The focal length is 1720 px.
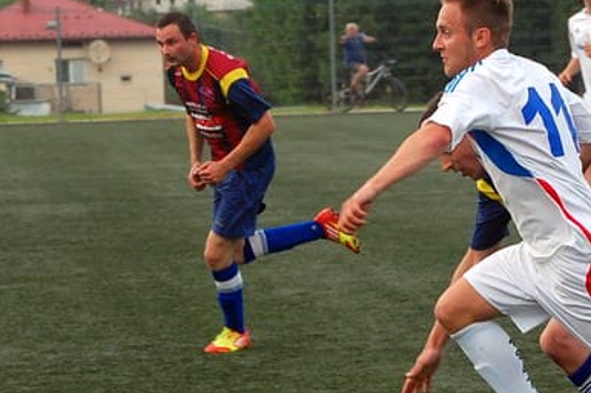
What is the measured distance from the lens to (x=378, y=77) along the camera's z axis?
119 feet

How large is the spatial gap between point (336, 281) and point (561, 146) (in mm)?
5820

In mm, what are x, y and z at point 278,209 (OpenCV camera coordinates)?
(-149, 116, 15250)

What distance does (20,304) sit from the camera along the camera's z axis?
10066mm

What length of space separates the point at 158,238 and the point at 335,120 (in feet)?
66.8

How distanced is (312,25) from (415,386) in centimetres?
3577

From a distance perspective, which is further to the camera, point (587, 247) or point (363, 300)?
point (363, 300)

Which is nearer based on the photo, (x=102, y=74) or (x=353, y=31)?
(x=353, y=31)

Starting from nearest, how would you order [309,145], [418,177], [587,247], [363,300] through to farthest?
[587,247] < [363,300] < [418,177] < [309,145]

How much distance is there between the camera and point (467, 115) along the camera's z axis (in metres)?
4.70

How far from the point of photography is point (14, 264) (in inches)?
470

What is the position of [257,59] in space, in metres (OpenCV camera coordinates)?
(-0.91, -3.28, 41.13)

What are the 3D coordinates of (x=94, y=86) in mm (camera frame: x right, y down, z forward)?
(-7781, -4249, 67088)

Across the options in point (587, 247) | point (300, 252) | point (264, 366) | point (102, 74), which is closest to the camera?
point (587, 247)

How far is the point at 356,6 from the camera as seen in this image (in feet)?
138

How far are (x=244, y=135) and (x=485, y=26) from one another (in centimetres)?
368

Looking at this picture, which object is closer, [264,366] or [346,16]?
[264,366]

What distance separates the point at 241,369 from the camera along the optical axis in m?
7.89

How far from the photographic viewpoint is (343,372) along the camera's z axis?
301 inches

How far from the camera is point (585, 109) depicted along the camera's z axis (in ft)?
16.7

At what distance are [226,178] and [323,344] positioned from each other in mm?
983

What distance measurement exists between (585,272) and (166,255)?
7606 mm

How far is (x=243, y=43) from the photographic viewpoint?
139 ft
